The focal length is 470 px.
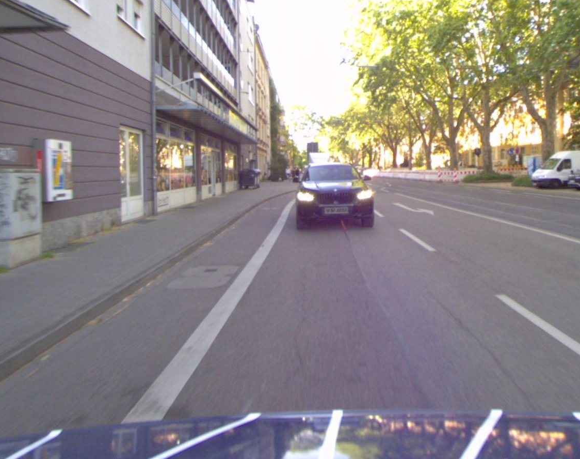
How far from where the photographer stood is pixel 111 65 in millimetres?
11002

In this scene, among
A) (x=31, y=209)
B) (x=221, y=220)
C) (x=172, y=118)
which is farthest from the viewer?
(x=172, y=118)

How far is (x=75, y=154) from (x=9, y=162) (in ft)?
6.82

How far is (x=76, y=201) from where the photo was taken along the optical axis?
9.61m

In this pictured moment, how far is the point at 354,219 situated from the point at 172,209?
7.88 metres

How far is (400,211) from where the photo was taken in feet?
52.2

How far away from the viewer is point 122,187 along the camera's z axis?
12307 millimetres

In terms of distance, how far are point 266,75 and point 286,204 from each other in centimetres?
3940

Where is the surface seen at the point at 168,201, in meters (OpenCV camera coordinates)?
(-3.94, -0.99, 16.16)

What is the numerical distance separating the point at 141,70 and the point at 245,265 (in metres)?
7.55

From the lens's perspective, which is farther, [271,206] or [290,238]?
[271,206]

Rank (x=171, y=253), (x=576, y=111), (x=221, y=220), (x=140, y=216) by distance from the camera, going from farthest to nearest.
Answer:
(x=576, y=111), (x=221, y=220), (x=140, y=216), (x=171, y=253)

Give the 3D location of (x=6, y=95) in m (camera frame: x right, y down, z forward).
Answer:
(-4.20, -2.04, 7.35)

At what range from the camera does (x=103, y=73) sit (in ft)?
34.9

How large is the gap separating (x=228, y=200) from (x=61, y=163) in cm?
1373

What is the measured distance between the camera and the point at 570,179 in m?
24.9

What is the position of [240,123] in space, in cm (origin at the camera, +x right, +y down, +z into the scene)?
(-237, -529, 2329)

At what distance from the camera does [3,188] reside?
684cm

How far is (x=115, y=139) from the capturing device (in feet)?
37.2

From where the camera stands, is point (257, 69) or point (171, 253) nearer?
point (171, 253)

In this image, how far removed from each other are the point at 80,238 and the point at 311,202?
497 cm

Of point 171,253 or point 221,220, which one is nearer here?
point 171,253

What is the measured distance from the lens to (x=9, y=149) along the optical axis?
747 centimetres
